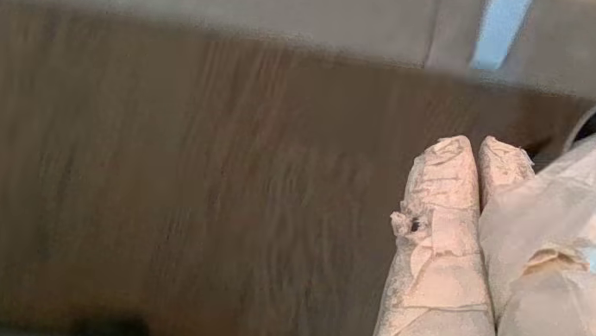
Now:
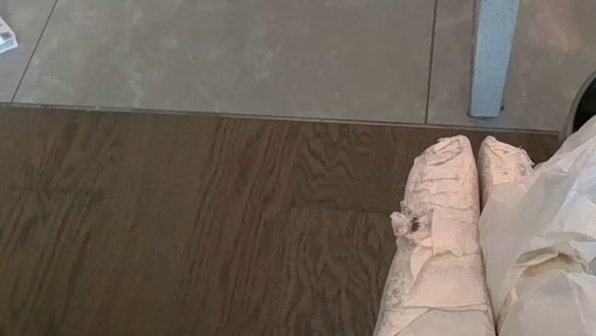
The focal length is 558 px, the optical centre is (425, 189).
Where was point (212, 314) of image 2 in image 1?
[198, 238]
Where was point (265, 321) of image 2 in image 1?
[249, 250]
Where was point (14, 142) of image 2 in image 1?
out of view
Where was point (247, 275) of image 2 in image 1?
[234, 204]
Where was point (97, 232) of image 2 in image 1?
[83, 141]
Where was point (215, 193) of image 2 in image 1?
[204, 115]
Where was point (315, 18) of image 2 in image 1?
out of view
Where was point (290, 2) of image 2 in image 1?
out of view
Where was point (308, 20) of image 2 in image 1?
out of view
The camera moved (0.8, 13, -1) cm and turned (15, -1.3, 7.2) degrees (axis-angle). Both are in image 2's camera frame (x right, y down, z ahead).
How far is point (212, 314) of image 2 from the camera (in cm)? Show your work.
Match in image 1: (198, 238)
Lens distortion: small
Without the rotation = (198, 238) rotated by (-15, 1.3, -7.2) degrees = (216, 421)
Disparity in y = 421 - 314 = 107 px
Pixels from centre = 421 - 189 = 232 px
Depth = (focal length * move down - pixels from centre * move ahead) / disparity = (558 * 13 - 232 * (-1)) / 107 = (7254 - (-232)) / 107 = 7486 / 107 = 70.0 cm
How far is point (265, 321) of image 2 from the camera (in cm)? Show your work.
Match in image 1: (249, 250)
Lens distortion: small
Without the rotation = (249, 250) rotated by (-15, 1.3, -7.2) degrees = (270, 427)
Disparity in y = 427 - 321 = 106 px
Pixels from centre = 427 - 189 = 238 px
Depth = (focal length * move down - pixels from centre * move ahead) / disparity = (558 * 13 - 238 * (-1)) / 106 = (7254 - (-238)) / 106 = 7492 / 106 = 70.7 cm
